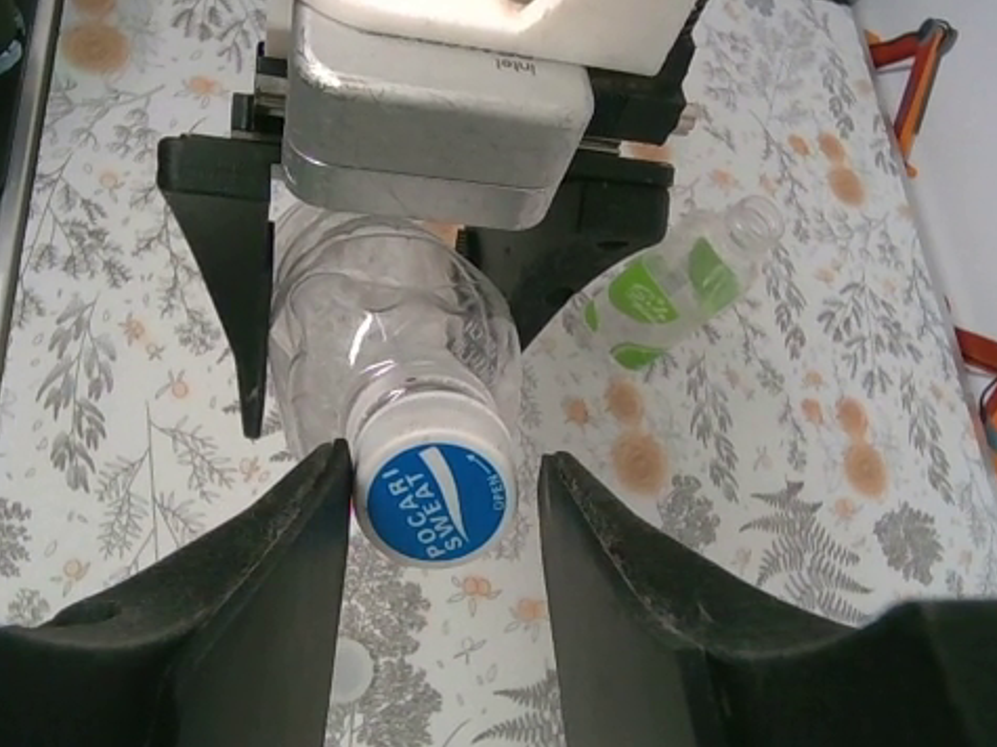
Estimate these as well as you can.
In pixel coordinates where y counts downward from the top row, which of the bottle near (387,313) or the blue cap near (433,502) has the smaller y value? the bottle
If this photo were turned upside down, which would then appear lower in it: the bottle near (387,313) or the blue cap near (433,502)? the bottle
